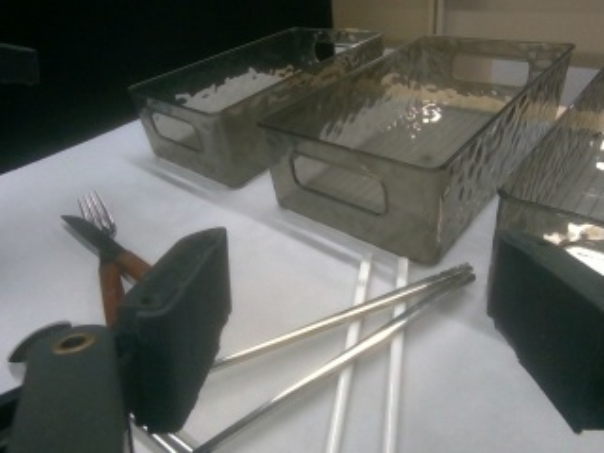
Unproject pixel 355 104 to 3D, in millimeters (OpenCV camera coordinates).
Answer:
(53, -118, 397)

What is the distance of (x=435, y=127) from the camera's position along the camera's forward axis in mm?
432

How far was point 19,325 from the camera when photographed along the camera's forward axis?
28.8 cm

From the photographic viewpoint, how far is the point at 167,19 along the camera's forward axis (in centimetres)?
80.3

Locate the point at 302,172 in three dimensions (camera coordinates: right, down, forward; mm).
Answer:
(1, -47, 361)

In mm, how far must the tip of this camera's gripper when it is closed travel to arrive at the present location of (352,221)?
188

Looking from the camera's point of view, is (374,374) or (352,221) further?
(352,221)

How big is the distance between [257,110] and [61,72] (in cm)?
50.4

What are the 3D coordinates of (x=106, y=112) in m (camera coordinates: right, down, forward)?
(-0.356, -0.209, 0.767)

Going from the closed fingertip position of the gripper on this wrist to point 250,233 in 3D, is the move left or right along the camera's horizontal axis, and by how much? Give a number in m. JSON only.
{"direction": "left", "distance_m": 0.056}

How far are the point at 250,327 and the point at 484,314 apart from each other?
5.55 inches

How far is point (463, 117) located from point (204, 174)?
0.283 metres

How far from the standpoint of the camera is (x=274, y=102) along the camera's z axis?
1.266ft

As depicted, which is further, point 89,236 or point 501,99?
point 501,99

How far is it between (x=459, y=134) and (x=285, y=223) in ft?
0.690

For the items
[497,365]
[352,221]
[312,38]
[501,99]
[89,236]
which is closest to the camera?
[497,365]

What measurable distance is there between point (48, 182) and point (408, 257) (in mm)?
400

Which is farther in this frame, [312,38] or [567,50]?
[312,38]

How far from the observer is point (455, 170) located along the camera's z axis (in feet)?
0.791

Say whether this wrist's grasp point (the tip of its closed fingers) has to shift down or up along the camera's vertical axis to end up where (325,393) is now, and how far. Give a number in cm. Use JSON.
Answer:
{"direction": "down", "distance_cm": 8.0}

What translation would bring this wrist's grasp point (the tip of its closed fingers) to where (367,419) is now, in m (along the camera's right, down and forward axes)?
(0.017, 0.088, 0.086)

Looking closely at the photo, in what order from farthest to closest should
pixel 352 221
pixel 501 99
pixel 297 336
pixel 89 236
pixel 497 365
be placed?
pixel 501 99, pixel 89 236, pixel 352 221, pixel 297 336, pixel 497 365

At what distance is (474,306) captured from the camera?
241 mm

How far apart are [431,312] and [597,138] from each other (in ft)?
0.867

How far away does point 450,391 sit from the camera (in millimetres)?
202

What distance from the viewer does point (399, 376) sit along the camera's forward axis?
0.692ft

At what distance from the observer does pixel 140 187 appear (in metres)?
0.422
